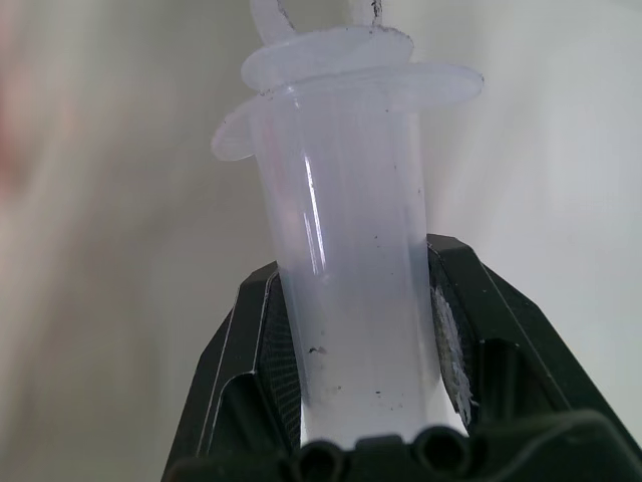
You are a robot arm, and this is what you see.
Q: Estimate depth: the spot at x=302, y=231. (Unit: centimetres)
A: 7.6 cm
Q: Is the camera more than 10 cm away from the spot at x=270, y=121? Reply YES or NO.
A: NO
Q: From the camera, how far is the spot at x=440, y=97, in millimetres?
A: 75 mm
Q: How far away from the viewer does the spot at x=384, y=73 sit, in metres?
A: 0.069 m
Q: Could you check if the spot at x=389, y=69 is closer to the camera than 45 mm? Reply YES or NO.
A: NO
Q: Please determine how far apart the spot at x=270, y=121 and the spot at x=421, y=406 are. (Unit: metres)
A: 0.065 m
